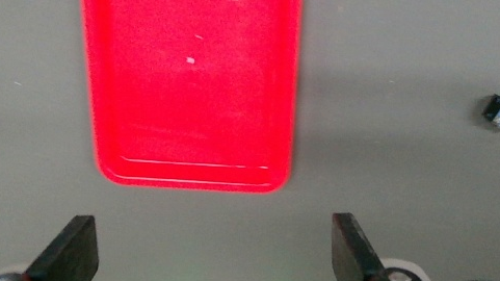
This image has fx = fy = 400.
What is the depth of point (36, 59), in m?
0.546
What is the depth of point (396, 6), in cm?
49.2
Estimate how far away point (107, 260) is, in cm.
63.5
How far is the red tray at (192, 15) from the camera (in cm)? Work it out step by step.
True size ≈ 26.6 cm
Edge pixels: (87, 59), (296, 64)
Size in the image = √((296 - 87)² + (64 - 59)²) = 209 px
Distance from the camera = focal length · true size / size in the image = 400 · 26.6 / 209 = 50.9 cm
